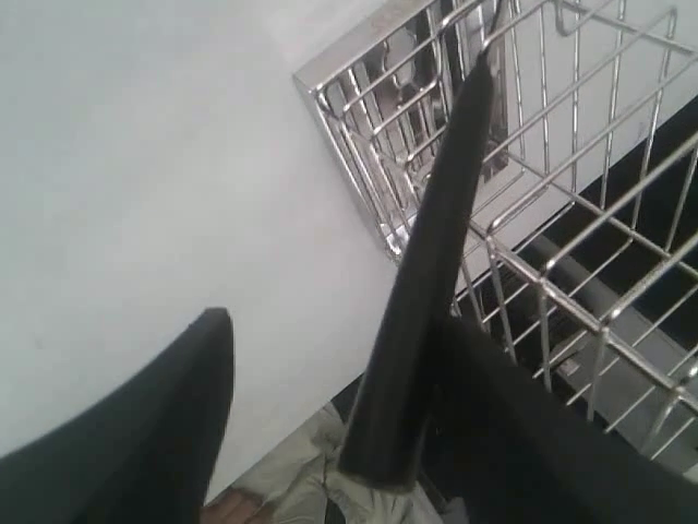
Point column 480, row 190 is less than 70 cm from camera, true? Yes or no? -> Yes.
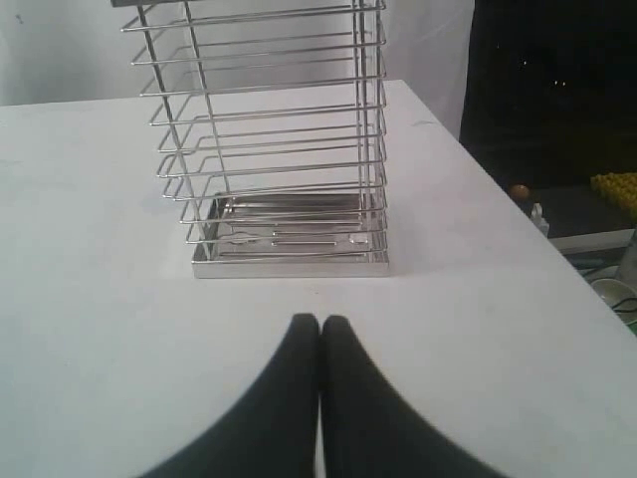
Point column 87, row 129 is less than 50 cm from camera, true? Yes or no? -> No.
